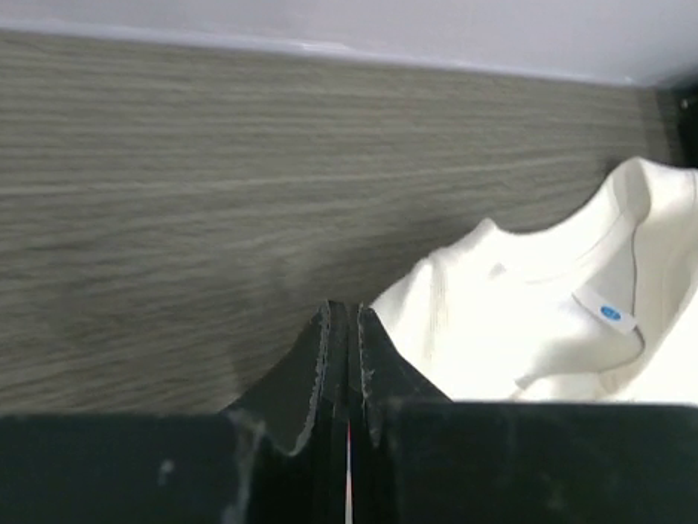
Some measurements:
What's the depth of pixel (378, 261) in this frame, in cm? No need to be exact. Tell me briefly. Looking through the camera, pixel (378, 261) is about 20 cm away.
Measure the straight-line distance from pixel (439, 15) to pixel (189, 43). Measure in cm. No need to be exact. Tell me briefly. The distance from pixel (439, 15) to pixel (189, 43) is 8 cm.
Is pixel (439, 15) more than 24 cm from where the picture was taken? no
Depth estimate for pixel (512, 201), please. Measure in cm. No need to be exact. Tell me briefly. Pixel (512, 201) is at a depth of 24 cm.
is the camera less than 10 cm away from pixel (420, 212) no
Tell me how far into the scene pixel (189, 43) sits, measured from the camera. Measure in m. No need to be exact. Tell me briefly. Seen from the camera, pixel (189, 43) lies at a depth of 0.17 m.
